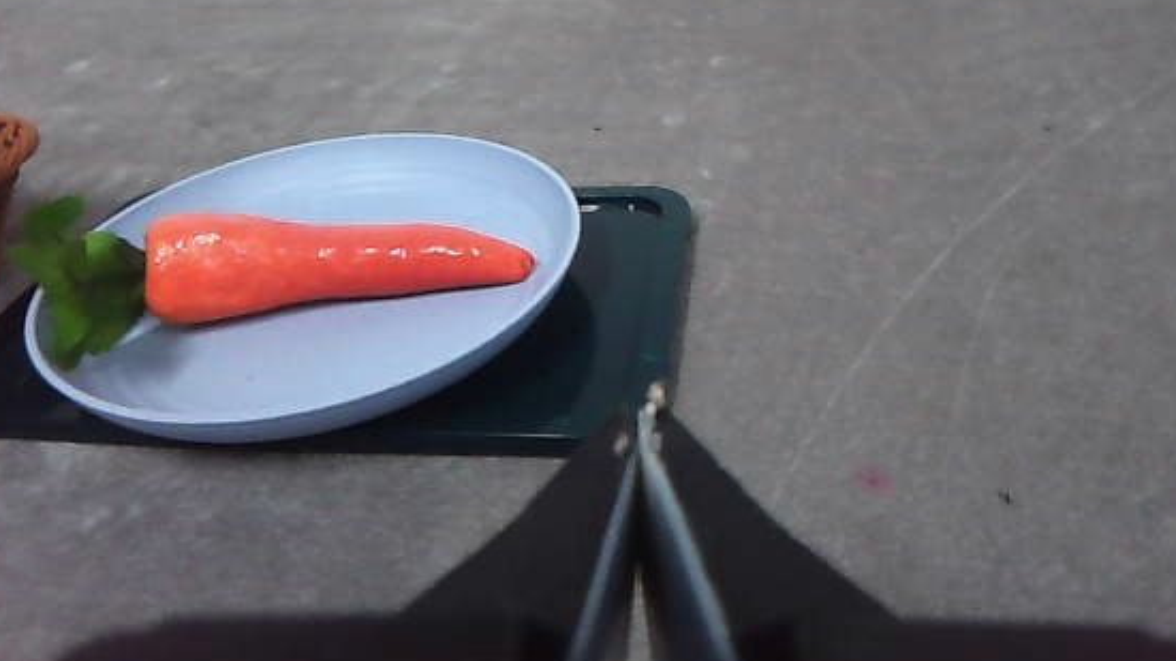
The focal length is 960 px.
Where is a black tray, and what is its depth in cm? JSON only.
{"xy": [606, 339], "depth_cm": 34.3}
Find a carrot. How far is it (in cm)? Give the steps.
Location: (217, 264)
Endpoints: (146, 268), (531, 268)
Size in pixels = 531 - 146 = 385 px
True size ≈ 13.3 cm
Depth = focal length × true size / size in pixels = 960 × 13.3 / 385 = 33.2 cm
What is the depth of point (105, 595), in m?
0.267
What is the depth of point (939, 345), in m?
0.335
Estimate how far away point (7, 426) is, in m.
0.323
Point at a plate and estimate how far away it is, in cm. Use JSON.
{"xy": [319, 366], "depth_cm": 33.4}
